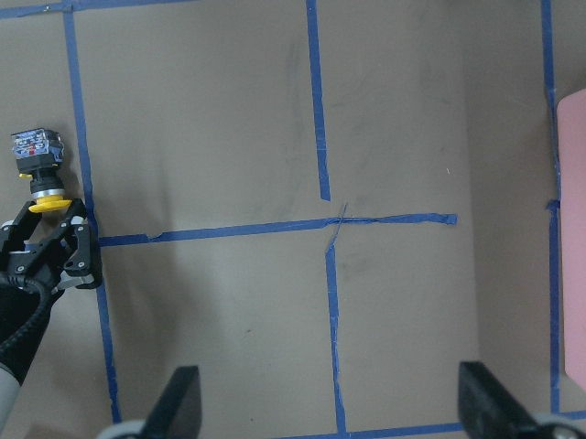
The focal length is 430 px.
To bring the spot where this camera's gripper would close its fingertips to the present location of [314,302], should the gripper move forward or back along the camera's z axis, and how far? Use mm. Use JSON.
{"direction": "forward", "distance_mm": 290}

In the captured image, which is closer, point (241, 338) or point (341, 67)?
point (341, 67)

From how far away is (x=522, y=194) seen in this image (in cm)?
44.0

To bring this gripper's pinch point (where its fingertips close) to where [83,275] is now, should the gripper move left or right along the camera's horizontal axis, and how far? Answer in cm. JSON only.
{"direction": "left", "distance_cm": 19.2}

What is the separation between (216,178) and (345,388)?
10.37 inches

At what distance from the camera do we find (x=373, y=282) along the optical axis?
0.449 meters

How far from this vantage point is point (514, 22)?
0.422m

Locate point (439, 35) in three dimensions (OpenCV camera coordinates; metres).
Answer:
(0.144, -0.186, 0.423)

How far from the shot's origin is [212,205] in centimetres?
43.9

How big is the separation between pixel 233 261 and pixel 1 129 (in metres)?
0.272

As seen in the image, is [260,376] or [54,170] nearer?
[54,170]

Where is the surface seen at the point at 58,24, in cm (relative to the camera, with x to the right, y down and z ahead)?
(-23.4, -19.6, 42.0)

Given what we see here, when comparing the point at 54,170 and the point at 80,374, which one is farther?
the point at 80,374

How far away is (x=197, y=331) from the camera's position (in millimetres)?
453

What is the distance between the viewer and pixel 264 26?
0.421 metres

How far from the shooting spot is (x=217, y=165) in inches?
17.13

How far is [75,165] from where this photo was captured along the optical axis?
435 millimetres

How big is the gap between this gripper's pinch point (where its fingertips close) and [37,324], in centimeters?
26.6

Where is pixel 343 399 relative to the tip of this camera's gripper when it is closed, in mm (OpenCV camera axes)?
(42, 136, 301)

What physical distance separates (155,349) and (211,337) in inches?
2.42

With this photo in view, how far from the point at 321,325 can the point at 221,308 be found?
0.355 ft

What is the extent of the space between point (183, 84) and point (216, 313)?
23.8 cm

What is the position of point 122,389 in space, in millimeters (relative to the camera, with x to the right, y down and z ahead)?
(-186, 182, 458)

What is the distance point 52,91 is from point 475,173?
43.8 centimetres

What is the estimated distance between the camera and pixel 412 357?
0.457 metres
